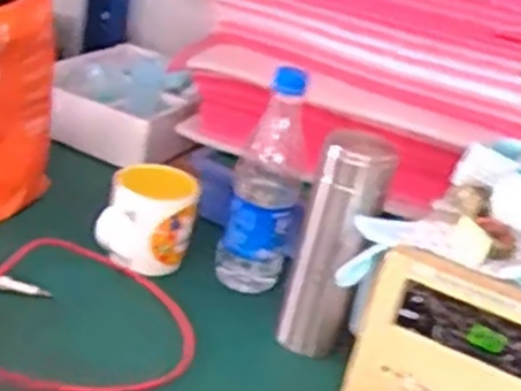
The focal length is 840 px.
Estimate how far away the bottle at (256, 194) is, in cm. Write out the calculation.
Edge pixels: (297, 68), (243, 293)
Physical size: about 23.0 cm
Apparent size = sqrt((297 - 243)^2 + (293 - 68)^2) = 231 px
Depth = focal length * physical size / apparent size = 840 * 23.0 / 231 = 83.6 cm
